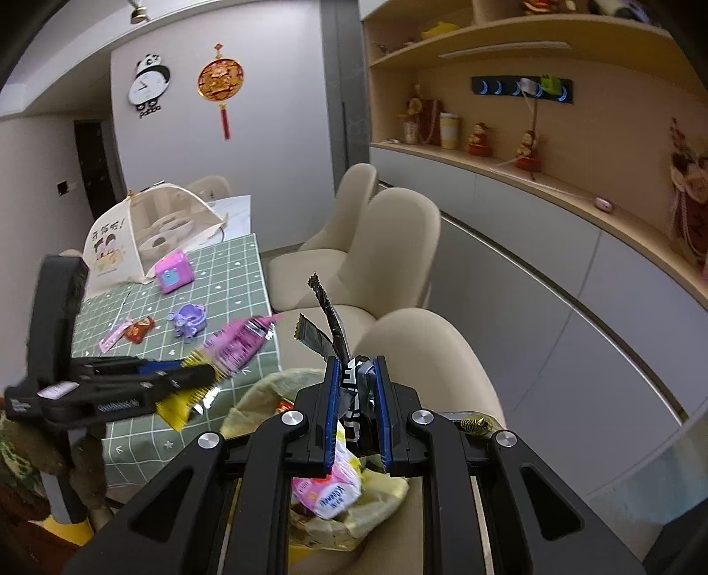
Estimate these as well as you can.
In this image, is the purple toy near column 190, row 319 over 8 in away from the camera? Yes.
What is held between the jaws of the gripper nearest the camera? A crumpled black wrapper.
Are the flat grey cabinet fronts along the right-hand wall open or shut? They are shut.
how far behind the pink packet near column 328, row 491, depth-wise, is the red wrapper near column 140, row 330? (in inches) 8.3 in.
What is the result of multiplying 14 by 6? 84
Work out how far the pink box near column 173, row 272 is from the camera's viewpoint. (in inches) 22.1 in.
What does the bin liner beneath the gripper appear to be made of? It appears to be made of thin plastic.
